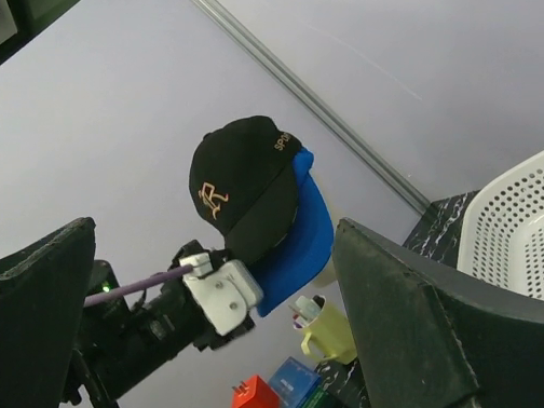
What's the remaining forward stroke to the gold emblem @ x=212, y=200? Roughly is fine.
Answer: 9 in.
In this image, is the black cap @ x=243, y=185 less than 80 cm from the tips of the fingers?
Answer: Yep.
